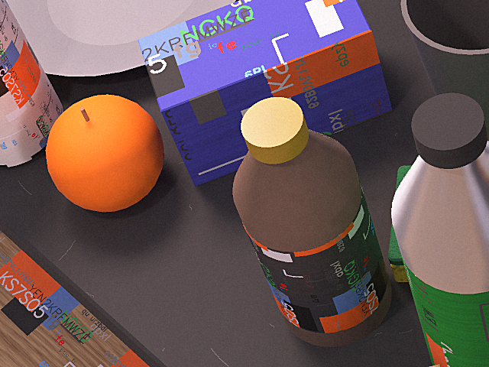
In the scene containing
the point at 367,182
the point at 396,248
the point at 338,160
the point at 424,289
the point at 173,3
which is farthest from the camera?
the point at 173,3

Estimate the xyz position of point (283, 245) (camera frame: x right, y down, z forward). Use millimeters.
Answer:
(19, 30, 712)

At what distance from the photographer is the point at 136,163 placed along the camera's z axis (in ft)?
2.750

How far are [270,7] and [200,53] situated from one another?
5.0 centimetres

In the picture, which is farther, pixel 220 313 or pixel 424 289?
pixel 220 313

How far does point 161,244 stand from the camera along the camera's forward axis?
0.857 m

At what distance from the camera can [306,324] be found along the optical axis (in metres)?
0.774

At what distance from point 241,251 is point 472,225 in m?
0.242

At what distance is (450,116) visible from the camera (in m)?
0.602

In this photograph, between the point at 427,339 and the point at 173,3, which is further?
the point at 173,3

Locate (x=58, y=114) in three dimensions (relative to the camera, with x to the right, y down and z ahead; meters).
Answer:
(-0.117, -0.044, 0.920)

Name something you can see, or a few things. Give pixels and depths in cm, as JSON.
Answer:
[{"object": "bottle", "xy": [310, 227], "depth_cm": 70.1}]

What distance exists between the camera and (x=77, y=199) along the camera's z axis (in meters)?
0.850

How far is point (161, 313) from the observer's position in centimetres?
82.8

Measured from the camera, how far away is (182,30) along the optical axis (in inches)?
33.55

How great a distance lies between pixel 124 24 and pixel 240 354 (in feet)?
0.895

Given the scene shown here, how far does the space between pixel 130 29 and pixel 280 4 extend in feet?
0.499

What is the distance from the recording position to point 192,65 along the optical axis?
834 mm
